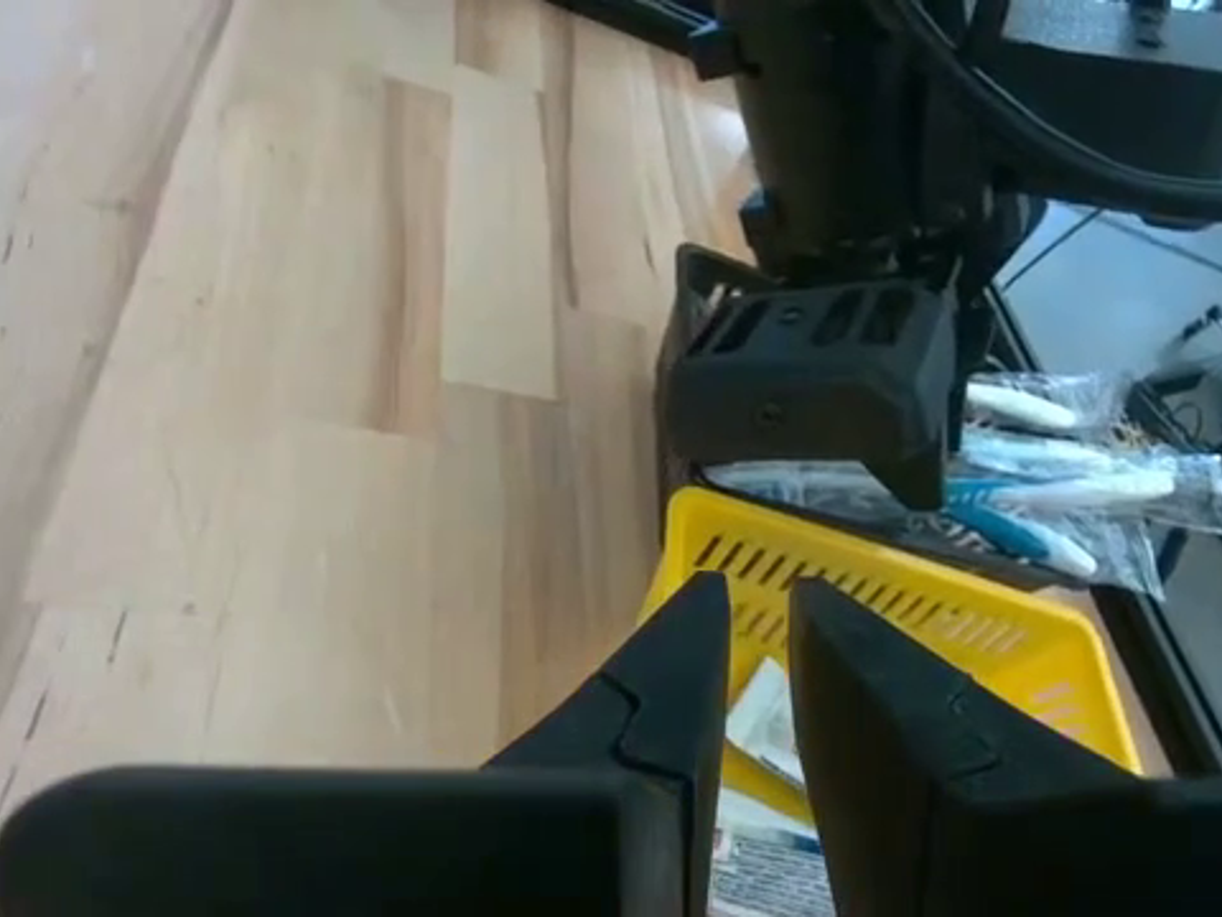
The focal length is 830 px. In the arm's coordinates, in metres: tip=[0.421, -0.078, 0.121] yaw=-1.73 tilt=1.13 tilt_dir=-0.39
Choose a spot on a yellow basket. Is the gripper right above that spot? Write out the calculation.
Yellow basket: at (999, 632)
Where the gripper would land: (505, 865)
Gap right in the picture ~ 0.141 m
Gap up in the picture ~ 0.078 m
Picture right, in the arm's axes = (cos(yaw), sin(yaw)) = (cos(-1.73), sin(-1.73)) = (-0.159, -0.987)
Picture up, in the arm's axes = (-sin(yaw), cos(yaw)) = (0.987, -0.159)
Move = gap right * picture right + gap up * picture up = 0.141 * (-0.159, -0.987) + 0.078 * (0.987, -0.159) = (0.055, -0.152) m
Target = tip + move = (0.421, -0.078) + (0.055, -0.152) = (0.476, -0.230) m
Distance to move = sqrt(0.055**2 + (-0.152)**2) = 0.162 m
Lined up (within 0.02 m)? 0.162 >= 0.02, so no
